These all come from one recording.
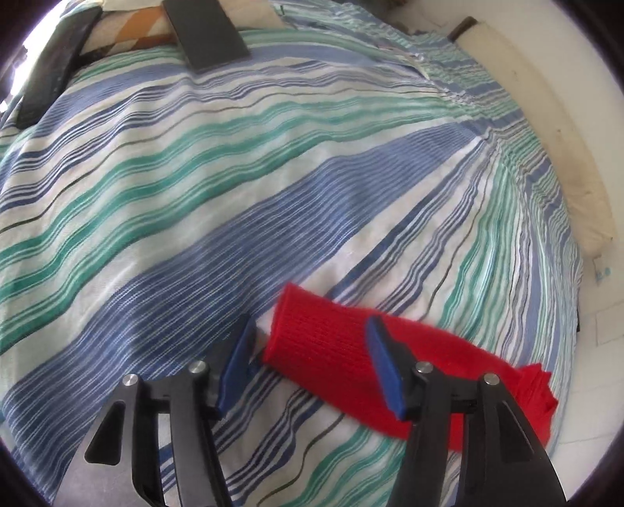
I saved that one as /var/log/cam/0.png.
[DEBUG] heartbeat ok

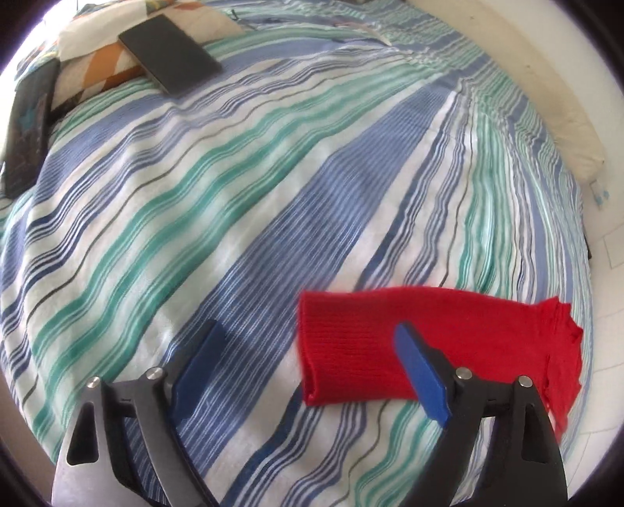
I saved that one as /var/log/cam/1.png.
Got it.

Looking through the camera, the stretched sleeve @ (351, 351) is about 119 mm away.
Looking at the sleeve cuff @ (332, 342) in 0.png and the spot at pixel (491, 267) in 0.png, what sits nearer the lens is the sleeve cuff @ (332, 342) in 0.png.
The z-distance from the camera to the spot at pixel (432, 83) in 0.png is 414 mm.
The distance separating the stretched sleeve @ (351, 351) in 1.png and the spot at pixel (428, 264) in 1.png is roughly 88 mm.
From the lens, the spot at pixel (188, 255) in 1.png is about 114 mm away.
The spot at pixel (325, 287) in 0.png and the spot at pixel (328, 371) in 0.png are 43 mm apart.
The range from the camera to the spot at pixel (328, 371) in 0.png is 101 mm.
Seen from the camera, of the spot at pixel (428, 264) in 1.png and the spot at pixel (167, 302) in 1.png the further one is the spot at pixel (428, 264) in 1.png.
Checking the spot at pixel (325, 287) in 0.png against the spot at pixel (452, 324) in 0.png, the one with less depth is the spot at pixel (325, 287) in 0.png.
